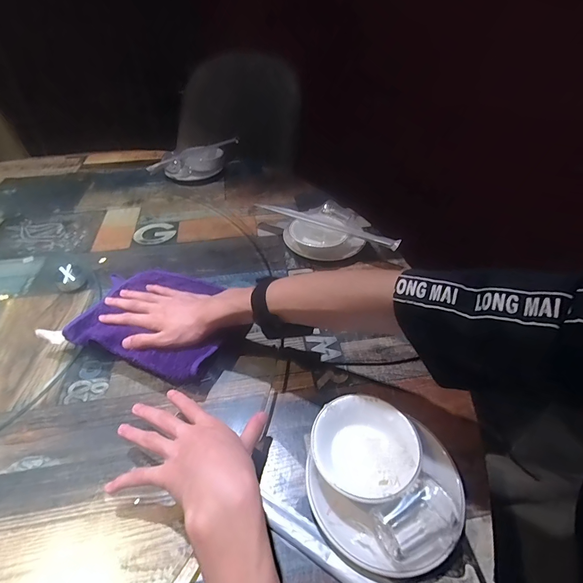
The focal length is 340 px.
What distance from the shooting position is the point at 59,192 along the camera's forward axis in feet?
2.874

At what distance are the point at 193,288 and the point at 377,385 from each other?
31.3 cm

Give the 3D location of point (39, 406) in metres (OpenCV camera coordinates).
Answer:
(-0.330, 0.150, 0.446)

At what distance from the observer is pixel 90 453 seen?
1.316 ft

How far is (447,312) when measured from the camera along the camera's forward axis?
289 mm

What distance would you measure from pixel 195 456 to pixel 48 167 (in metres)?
1.084

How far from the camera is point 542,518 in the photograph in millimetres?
463

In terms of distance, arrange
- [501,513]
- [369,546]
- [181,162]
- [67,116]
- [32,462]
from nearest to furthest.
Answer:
1. [369,546]
2. [32,462]
3. [501,513]
4. [181,162]
5. [67,116]

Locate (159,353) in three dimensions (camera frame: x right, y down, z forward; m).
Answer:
(-0.176, 0.082, 0.455)

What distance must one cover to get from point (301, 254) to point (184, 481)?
1.482 ft

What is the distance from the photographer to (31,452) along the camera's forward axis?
403 mm

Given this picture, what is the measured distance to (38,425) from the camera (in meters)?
0.427

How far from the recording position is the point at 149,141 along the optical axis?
203.8 cm

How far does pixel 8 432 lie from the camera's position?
1.383 feet

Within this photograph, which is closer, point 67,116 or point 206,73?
point 206,73

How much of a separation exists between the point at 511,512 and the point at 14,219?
43.47 inches

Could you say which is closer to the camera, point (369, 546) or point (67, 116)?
point (369, 546)

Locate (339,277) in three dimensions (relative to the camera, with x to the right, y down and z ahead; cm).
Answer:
(5.2, -1.5, 36.7)

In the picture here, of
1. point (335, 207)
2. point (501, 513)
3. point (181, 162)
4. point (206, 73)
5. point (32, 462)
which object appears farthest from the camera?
point (206, 73)

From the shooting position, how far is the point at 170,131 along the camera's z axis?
204.9 cm

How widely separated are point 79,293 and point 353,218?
21.16 inches

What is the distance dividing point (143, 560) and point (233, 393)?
18.8 cm

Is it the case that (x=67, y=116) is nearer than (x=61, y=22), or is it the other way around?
(x=61, y=22)
